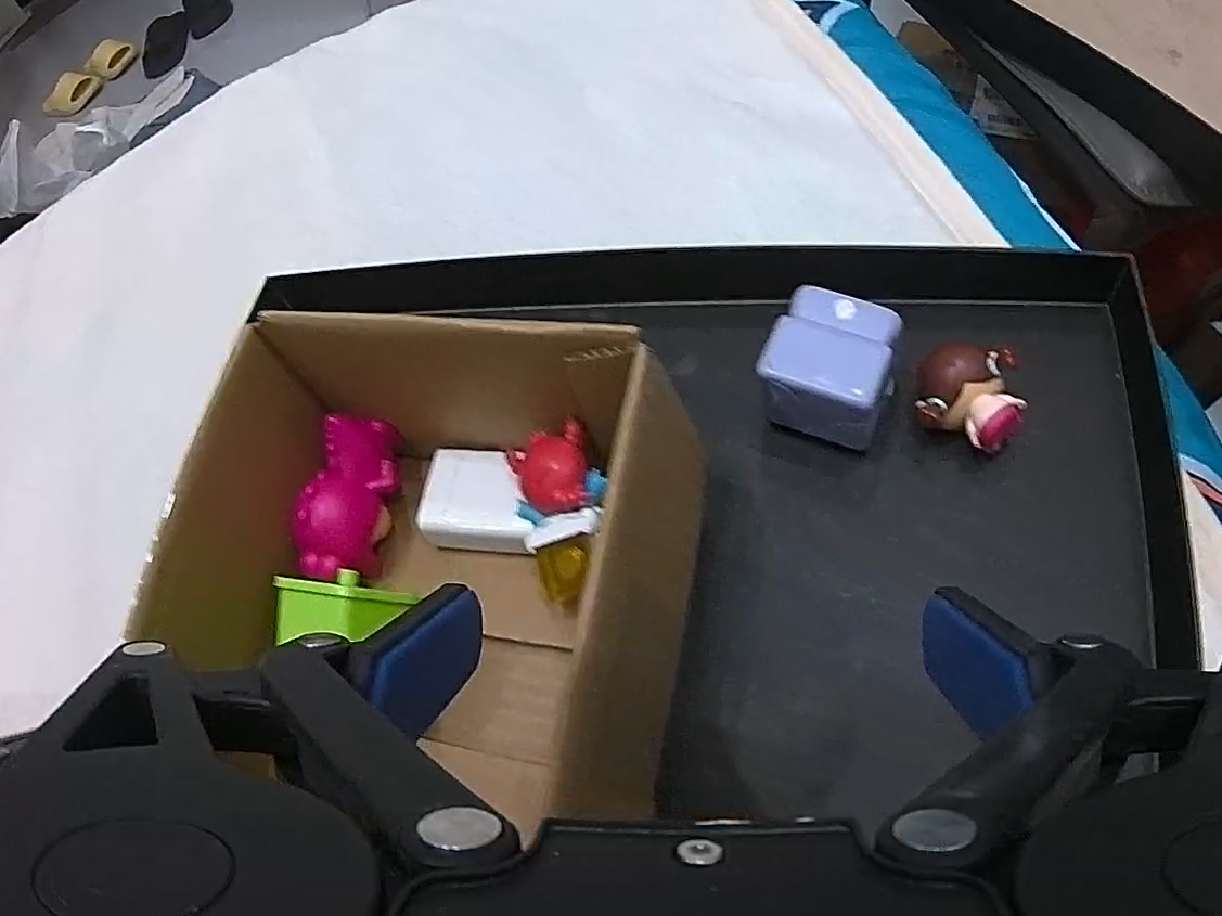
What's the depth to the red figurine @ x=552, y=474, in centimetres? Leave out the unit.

26.8

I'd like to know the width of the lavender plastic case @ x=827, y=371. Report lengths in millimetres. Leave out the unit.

45

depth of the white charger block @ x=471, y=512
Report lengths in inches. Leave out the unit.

11.1

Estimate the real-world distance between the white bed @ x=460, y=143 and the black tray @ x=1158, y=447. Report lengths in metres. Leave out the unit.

0.390

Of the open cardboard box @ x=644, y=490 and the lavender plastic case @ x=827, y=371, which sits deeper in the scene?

lavender plastic case

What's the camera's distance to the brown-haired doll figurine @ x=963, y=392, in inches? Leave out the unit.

11.1

